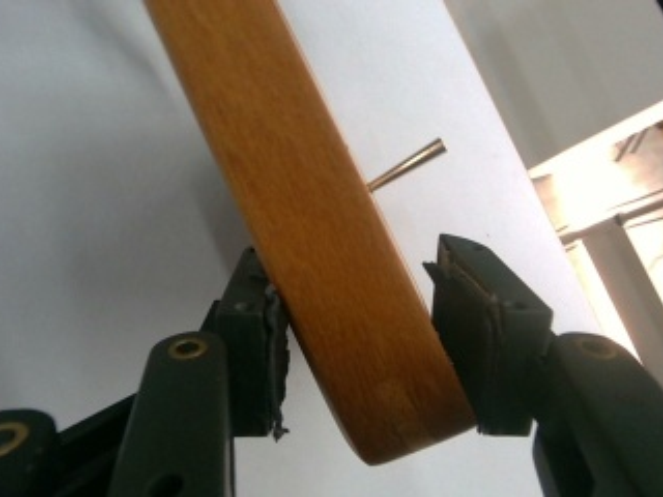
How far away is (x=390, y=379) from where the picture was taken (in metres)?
0.079

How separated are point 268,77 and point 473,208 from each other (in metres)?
0.286

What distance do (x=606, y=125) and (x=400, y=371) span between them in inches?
66.54

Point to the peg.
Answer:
[409, 162]

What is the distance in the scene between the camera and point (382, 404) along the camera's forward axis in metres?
0.079

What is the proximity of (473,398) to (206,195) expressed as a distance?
0.476 ft

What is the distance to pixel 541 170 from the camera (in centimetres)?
182.5

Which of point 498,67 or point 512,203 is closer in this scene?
point 512,203

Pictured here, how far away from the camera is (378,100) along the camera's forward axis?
0.311 m

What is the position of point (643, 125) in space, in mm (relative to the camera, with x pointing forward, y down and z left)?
(1575, -431, -1087)

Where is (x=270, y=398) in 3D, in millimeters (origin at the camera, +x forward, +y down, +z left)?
(76, 25, 10)

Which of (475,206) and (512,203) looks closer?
(475,206)

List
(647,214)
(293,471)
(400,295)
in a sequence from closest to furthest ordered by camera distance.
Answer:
(400,295) < (293,471) < (647,214)

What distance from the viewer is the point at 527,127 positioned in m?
1.627

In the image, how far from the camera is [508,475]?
25.2cm

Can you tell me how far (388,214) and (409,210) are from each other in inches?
0.86

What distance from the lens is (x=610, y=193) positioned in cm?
287.9

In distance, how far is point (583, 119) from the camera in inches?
58.96
